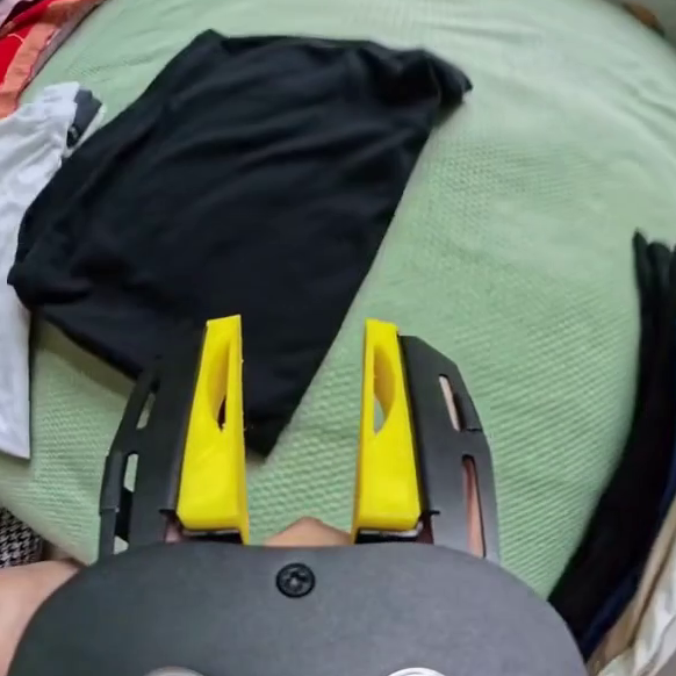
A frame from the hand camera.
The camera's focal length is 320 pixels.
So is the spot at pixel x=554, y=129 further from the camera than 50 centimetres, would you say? nope
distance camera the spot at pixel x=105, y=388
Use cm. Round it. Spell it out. twenty-four centimetres
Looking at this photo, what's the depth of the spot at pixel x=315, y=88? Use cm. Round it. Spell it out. twenty-six centimetres
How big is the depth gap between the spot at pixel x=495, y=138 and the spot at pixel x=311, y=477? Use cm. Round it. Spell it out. five centimetres
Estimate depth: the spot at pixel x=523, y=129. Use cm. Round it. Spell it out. twenty-nine centimetres
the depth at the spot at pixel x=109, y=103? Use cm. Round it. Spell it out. twenty-nine centimetres
